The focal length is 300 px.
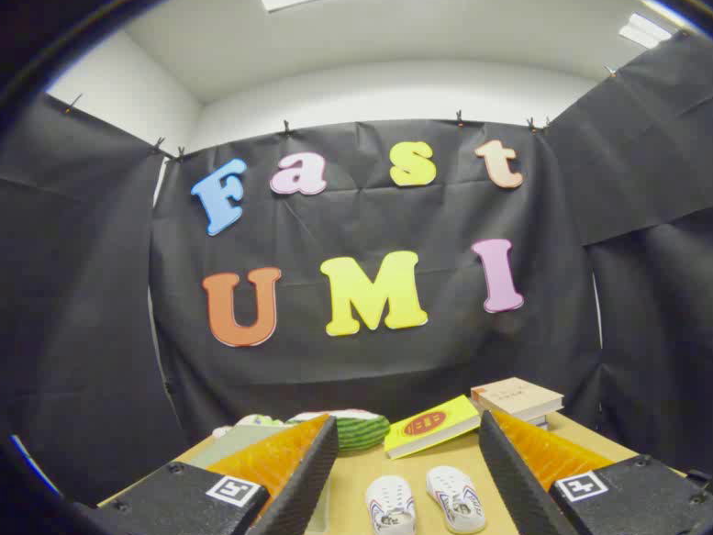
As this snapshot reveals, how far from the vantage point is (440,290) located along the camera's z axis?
0.99m

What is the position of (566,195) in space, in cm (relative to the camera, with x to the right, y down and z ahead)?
(91.4, -40.6, 104.2)

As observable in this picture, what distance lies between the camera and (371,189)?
112.2 cm

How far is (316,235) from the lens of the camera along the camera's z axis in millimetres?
1085

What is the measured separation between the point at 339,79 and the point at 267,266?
52.35 inches

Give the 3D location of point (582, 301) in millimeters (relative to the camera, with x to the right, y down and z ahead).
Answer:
(884, 136, 913)

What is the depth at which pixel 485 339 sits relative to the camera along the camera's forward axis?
3.050 feet

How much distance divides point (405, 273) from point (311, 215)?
433 millimetres

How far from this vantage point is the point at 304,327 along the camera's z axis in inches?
39.10

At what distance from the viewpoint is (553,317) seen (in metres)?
0.92

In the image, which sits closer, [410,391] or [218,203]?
[410,391]

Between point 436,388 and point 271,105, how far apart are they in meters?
1.79

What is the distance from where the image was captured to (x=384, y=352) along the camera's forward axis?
0.95 metres

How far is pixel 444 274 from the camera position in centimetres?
100.7

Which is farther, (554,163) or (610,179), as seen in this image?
(554,163)

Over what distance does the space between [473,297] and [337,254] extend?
20.25 inches

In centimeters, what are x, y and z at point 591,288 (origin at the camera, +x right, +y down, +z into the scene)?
(94.4, 7.6, 92.0)

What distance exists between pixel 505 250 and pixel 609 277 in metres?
0.47

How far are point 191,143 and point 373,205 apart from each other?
1259 millimetres

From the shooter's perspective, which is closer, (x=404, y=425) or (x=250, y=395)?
(x=404, y=425)

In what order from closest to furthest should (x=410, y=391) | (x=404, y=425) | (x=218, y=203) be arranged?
(x=404, y=425) → (x=410, y=391) → (x=218, y=203)

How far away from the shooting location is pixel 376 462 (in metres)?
0.60

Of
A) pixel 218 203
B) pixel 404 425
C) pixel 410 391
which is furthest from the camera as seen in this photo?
pixel 218 203
